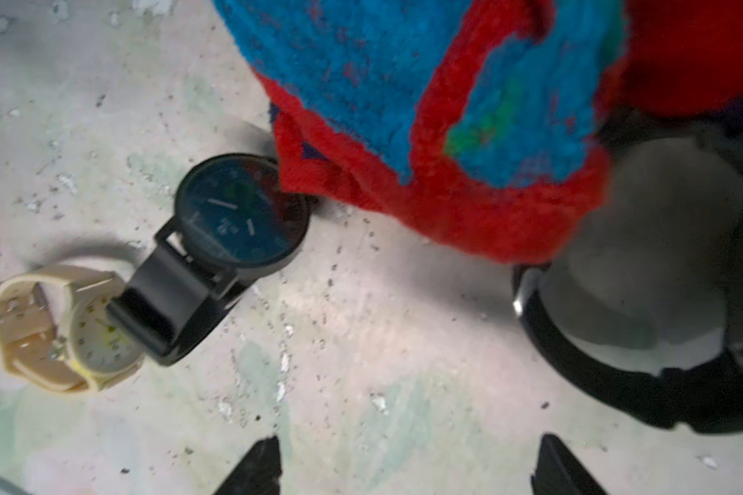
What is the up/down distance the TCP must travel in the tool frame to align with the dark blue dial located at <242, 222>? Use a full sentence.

In the gripper's frame, the dark blue dial located at <242, 222> sits relative to its pointing line, up or down, at 0.029 meters up.

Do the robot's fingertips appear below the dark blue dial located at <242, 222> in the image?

Yes.

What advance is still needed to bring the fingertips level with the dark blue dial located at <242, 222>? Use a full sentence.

In the pointing direction, the distance still to close between the jaws and the dark blue dial located at <242, 222> is 0.051 meters.

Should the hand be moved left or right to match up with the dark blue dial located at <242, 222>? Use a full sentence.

In the photo, the dark blue dial located at <242, 222> is found to the left of the gripper.

